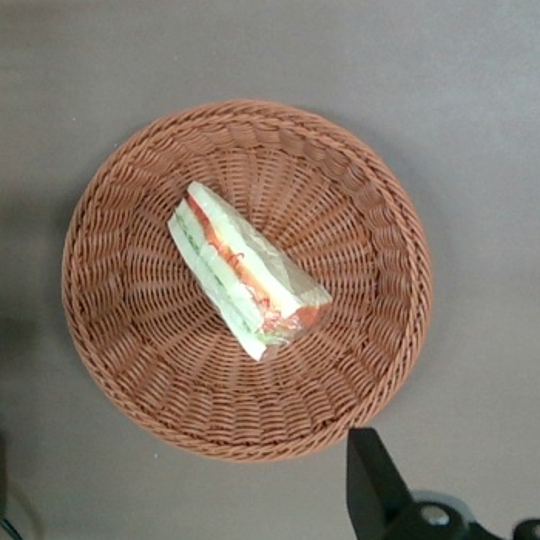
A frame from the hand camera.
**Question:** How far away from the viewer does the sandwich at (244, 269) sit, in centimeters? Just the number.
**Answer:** 42.3

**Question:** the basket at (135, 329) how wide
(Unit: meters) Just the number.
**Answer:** 0.293

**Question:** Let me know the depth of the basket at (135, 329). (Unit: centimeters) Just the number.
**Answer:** 52.8

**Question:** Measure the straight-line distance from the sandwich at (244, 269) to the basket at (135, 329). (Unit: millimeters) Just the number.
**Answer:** 160

